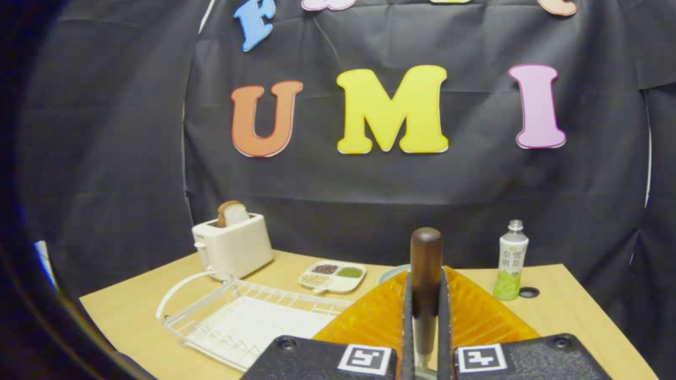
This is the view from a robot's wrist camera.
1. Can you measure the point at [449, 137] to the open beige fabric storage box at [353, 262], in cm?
I can't spot any open beige fabric storage box.
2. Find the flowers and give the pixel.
I'd need a view that shows the flowers, and this one doesn't.
3. If you measured straight from the white dish rack at [241, 320] to the point at [532, 146] with a ruler, what would you get, in cm?
Roughly 88.5 centimeters.
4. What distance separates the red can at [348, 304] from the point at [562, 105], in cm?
I don't see the red can anywhere in the frame.
5. How far from the camera would you say the point at [297, 178] is, in cm?
Roughly 90.8 centimeters.
